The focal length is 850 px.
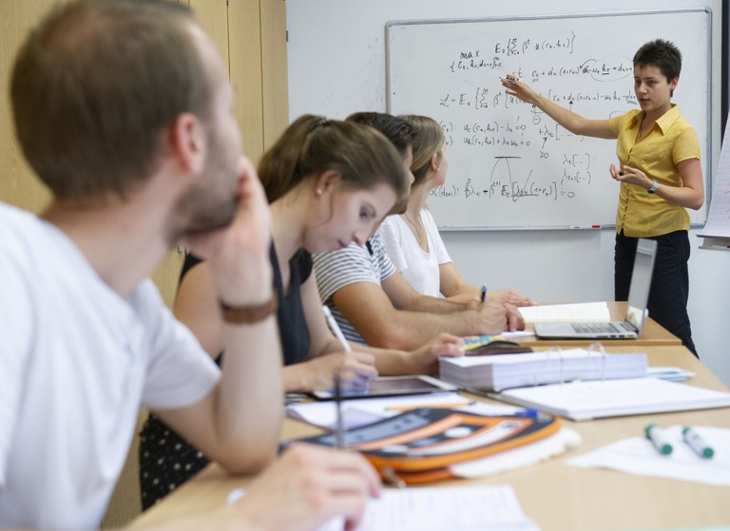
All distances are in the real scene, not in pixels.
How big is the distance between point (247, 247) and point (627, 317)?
67.6 inches

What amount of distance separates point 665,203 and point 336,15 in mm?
1923

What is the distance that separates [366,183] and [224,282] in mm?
722

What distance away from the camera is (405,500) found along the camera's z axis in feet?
3.06

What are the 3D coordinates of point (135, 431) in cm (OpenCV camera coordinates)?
(-73, 53, 269)

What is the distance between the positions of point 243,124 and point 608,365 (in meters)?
2.29

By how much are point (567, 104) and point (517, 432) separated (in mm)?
3434

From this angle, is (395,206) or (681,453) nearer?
(681,453)

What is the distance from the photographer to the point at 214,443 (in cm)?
106

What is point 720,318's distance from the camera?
4305 mm

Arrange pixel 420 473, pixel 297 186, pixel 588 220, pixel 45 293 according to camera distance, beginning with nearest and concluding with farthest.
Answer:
1. pixel 45 293
2. pixel 420 473
3. pixel 297 186
4. pixel 588 220

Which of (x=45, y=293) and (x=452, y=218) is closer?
(x=45, y=293)

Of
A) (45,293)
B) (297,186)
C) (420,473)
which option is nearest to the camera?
(45,293)

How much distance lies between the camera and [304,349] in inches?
69.8

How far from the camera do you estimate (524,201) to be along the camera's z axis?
4348 mm

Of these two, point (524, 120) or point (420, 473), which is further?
point (524, 120)

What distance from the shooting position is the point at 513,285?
4422 mm

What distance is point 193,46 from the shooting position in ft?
2.69

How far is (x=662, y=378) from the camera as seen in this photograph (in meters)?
1.64

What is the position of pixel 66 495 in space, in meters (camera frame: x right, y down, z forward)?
(-0.28, 0.21, 0.79)

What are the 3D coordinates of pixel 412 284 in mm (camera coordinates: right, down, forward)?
(158, 64, 2861)

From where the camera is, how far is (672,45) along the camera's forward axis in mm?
4031

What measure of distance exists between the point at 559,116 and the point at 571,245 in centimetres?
67
